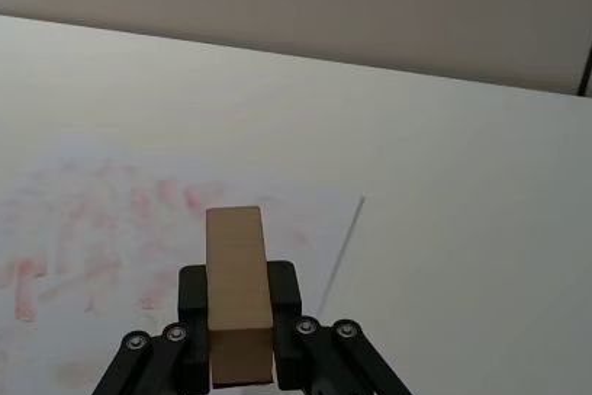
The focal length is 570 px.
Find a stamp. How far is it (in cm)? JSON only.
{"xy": [238, 286], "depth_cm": 16.6}
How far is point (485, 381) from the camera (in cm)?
22.8
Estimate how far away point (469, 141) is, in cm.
35.2
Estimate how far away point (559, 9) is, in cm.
36.8
